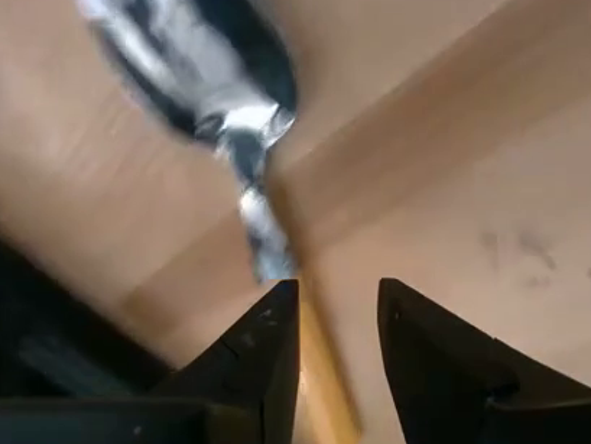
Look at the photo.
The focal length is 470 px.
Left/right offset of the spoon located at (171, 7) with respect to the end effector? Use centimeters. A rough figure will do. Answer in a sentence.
Laterally, the spoon located at (171, 7) lies away from the gripper tips by 4 cm left.
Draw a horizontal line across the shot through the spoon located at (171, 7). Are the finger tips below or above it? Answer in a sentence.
In the shot, the finger tips are below the spoon located at (171, 7).
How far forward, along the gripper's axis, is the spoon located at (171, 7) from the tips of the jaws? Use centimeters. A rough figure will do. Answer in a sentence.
Looking down the gripper's axis, the fingertips are behind the spoon located at (171, 7) by 1 cm.
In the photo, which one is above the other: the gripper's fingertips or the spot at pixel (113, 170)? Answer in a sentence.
The spot at pixel (113, 170) appears above the gripper's fingertips in the photo.
